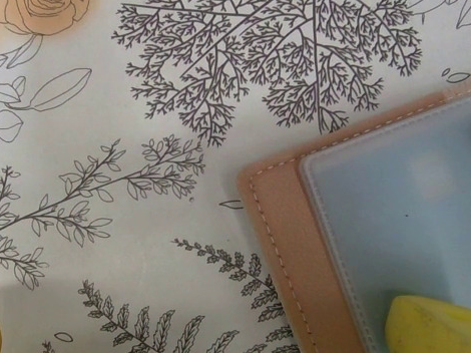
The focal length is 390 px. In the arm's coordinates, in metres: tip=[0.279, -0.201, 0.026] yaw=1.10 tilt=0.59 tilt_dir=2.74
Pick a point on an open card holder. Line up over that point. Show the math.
Open card holder: pixel (292, 268)
Where the gripper would land: (194, 311)
Offset right in the image: about 0.026 m
Offset up in the image: about 0.011 m
Image right, in the arm's axes = (cos(yaw), sin(yaw)) = (cos(1.10), sin(1.10)) = (0.454, 0.891)
Image up, in the arm's axes = (-sin(yaw), cos(yaw)) = (-0.891, 0.454)
Move = offset right * image right + offset up * image up = 0.026 * (0.454, 0.891) + 0.011 * (-0.891, 0.454) = (0.002, 0.028) m
New position = tip + move = (0.279, -0.201) + (0.002, 0.028) = (0.281, -0.173) m
Distance to move = sqrt(0.002^2 + 0.028^2) = 0.028 m
Lined up already (within 0.02 m)? 0.028 >= 0.02, so no
